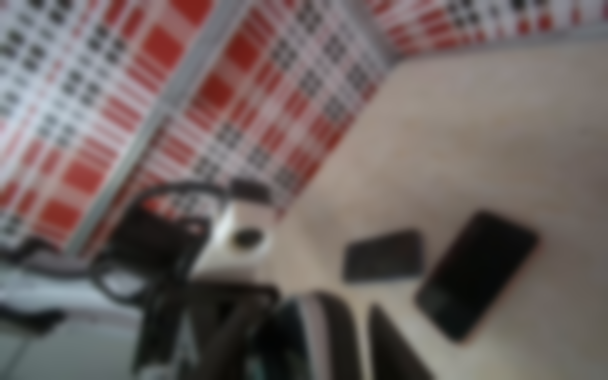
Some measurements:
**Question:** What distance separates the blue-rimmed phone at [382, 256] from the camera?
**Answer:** Around 15.3 inches.

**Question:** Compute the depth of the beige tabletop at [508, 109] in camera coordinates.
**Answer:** It's about 14.0 inches away.

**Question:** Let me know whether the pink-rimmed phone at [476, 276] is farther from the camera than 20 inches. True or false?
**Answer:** false

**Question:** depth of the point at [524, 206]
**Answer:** 11.1 inches.

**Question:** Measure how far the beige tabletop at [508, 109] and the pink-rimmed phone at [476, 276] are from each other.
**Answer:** 9.8 inches

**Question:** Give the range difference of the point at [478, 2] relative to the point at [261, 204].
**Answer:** The point at [478, 2] is farther by 11.2 inches.

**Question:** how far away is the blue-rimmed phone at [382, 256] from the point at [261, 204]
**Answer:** I get 11.6 inches.

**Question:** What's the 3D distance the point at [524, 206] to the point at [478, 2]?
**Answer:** Close to 15.4 inches.

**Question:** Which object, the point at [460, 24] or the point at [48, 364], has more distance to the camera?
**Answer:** The point at [48, 364] is farther.

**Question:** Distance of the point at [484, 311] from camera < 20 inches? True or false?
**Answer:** true

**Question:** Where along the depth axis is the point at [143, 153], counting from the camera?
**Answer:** That's 23.9 inches.

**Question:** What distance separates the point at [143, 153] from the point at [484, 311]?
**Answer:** approx 29.0 inches

